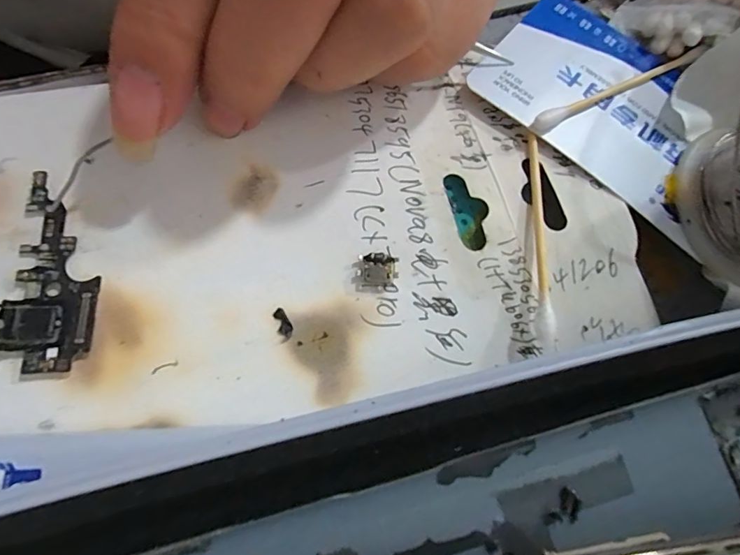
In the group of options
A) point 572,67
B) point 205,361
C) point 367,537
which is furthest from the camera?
point 572,67

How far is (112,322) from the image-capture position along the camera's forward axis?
0.336 feet

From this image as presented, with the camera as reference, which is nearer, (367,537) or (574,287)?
(367,537)

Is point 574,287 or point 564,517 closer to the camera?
point 564,517

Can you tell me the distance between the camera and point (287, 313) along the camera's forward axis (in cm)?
10.6

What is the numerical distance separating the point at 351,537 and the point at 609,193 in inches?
4.08

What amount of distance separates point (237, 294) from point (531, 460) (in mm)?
73

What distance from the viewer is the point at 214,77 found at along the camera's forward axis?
9.3 centimetres

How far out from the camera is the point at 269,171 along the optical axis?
11.4 cm

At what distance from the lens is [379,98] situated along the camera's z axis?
0.403ft

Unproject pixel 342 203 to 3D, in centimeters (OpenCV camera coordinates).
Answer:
(-0.7, -2.0, 11.2)

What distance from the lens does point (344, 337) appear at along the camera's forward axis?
10.6 centimetres

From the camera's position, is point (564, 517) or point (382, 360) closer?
point (564, 517)

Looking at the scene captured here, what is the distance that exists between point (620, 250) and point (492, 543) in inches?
2.98

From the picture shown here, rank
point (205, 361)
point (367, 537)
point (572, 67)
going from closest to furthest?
point (367, 537), point (205, 361), point (572, 67)

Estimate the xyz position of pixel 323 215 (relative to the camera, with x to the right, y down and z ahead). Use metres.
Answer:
(-0.012, -0.016, 0.111)

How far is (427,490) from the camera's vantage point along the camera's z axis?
84mm

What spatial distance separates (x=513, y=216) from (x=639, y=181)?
40mm

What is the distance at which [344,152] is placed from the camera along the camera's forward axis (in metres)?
0.12

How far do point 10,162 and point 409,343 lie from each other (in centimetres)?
10.8

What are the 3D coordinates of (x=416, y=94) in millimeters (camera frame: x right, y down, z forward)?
(14, -54, 124)

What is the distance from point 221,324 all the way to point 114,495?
39 mm

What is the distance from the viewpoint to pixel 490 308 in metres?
0.11
